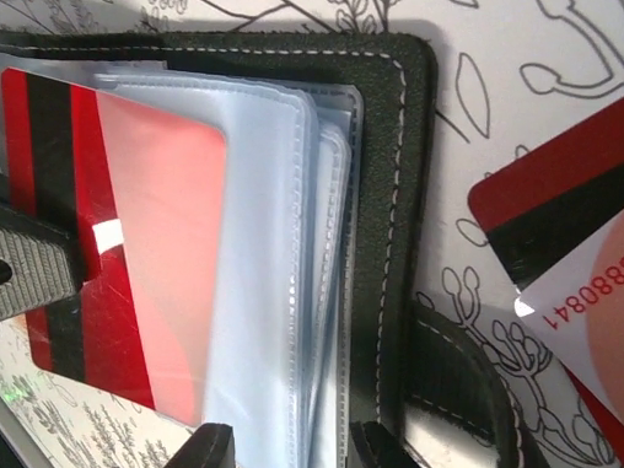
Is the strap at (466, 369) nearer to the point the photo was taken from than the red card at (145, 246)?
yes

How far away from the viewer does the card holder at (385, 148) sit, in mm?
~81 mm

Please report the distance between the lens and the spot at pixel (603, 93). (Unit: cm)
~6.4 cm

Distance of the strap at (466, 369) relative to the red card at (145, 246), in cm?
~7.2 cm

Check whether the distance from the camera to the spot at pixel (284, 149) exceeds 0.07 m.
yes

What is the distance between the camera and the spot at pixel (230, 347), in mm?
~112 mm

